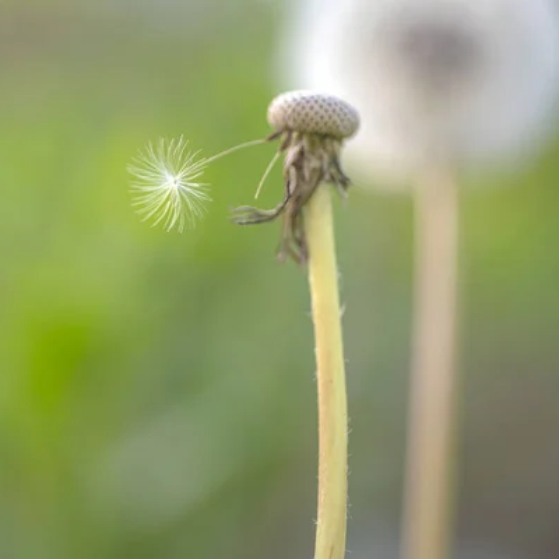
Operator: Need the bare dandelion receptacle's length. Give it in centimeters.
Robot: Estimated 1.6 cm.
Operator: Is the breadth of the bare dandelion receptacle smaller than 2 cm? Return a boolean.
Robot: true
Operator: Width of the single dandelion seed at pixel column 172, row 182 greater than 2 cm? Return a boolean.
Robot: false
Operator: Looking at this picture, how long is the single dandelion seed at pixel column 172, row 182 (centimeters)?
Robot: That's around 1.5 cm.
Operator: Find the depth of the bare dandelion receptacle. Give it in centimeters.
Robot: Maybe 14.7 cm.
